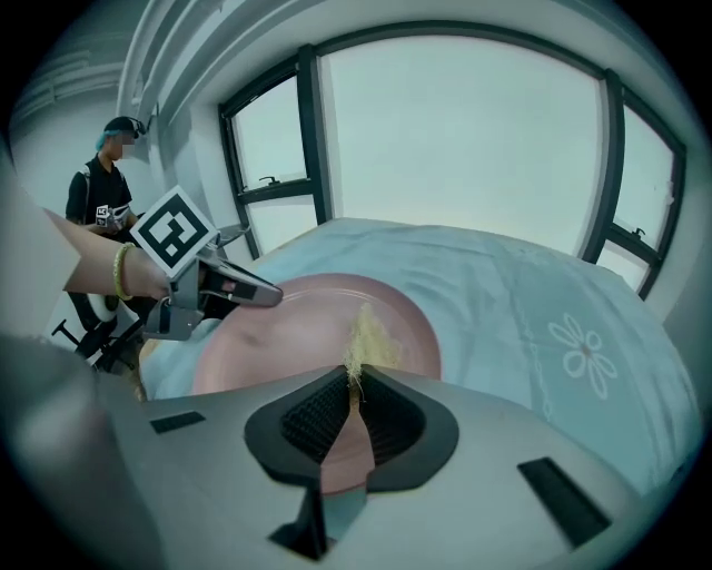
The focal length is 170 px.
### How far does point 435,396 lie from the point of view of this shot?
61 mm.

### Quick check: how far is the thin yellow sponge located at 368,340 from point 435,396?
68 mm.

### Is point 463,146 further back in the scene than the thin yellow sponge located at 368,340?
Yes.

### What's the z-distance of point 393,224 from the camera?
562 mm.

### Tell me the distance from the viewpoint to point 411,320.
183 mm.

